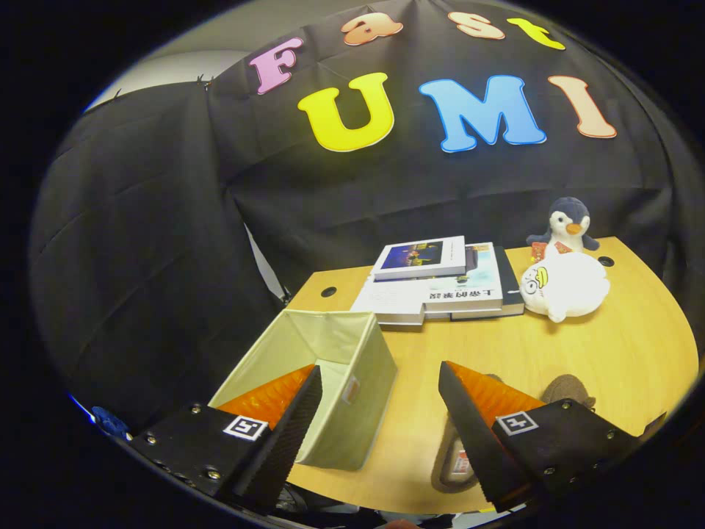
Camera distance of the spot at pixel column 375, row 173? Give it in millimetres. Answer: The camera is 775 millimetres from the spot at pixel column 375, row 173.
I need to know which is nearer the camera, the pale fabric box at column 336, row 367 or the spot at pixel column 382, row 444. Answer: The spot at pixel column 382, row 444 sits closer.
If you measured straight from the pale fabric box at column 336, row 367 to the spot at pixel column 375, row 173 with a ruler, what would you get? Give it in millimetres. Answer: Around 694 millimetres, point to point.
Find the distance between the spot at pixel column 413, row 409 and the camera. Give it in millimetres. Answer: 327 millimetres or so.
Estimate the camera's range to the spot at pixel column 324, row 131. Give it in millimetres. Answer: Its depth is about 746 millimetres.
Out of the spot at pixel column 464, row 215 and the spot at pixel column 473, row 343, which one is the farther away? Answer: The spot at pixel column 464, row 215 is the farther one.
So is the spot at pixel column 196, row 153 further from the camera than 360 millimetres, would you say? Reply YES or NO. Answer: YES.
How far apart are the spot at pixel column 324, row 131 and the spot at pixel column 382, row 444 in real space, point to point? Give it in millimetres. Answer: roughly 1012 millimetres
